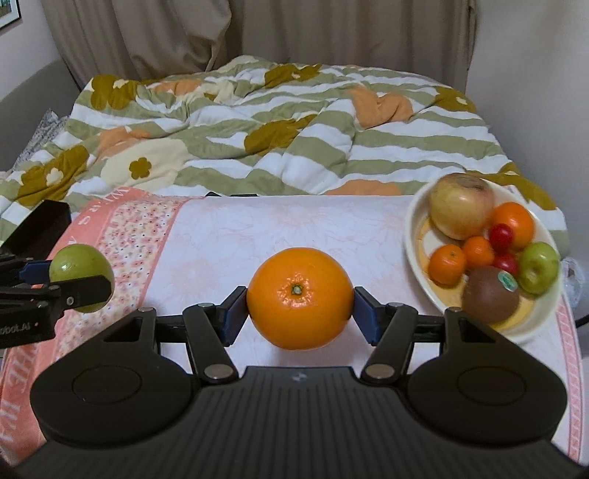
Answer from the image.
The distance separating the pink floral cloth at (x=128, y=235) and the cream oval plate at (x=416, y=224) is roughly 0.334 meters.
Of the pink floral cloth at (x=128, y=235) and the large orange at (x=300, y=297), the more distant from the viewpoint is the pink floral cloth.
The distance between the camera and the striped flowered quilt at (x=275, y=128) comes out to 0.688 meters.
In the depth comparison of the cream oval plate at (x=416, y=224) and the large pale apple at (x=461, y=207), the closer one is the large pale apple.
